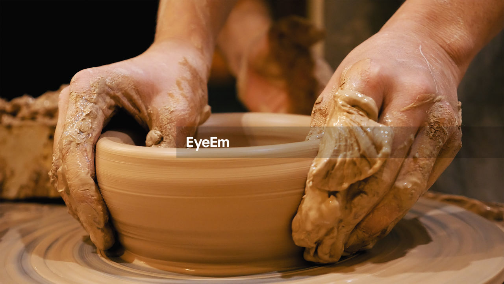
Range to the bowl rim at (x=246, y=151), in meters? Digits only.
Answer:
0.497
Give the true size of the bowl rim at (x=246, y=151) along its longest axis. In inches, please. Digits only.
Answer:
6.7
